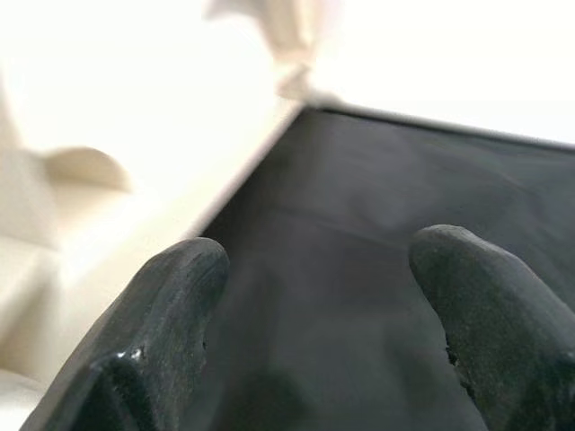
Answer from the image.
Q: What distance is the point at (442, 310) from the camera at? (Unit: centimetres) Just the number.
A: 8.5
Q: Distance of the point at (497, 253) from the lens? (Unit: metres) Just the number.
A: 0.074
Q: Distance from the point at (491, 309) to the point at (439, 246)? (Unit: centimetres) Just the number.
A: 2.2
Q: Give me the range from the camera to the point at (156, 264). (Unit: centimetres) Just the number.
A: 7.8
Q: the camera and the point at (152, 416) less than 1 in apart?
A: No
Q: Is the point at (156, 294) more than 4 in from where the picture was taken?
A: No
